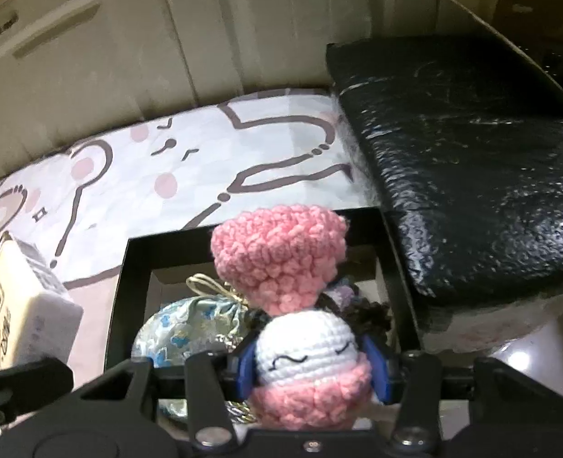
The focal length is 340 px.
> Give me the depth of the black box at (122,299).
22.4 centimeters
> Give me the depth of the black foam block at (477,162).
23.5 centimeters
> Give me the depth of the pink-and-white crochet doll at (295,304).
12.5 centimeters
> Give me the depth of the brocade pouch at (186,331).
22.4 centimeters
> Give me the depth of the point at (291,29).
39.3 centimeters
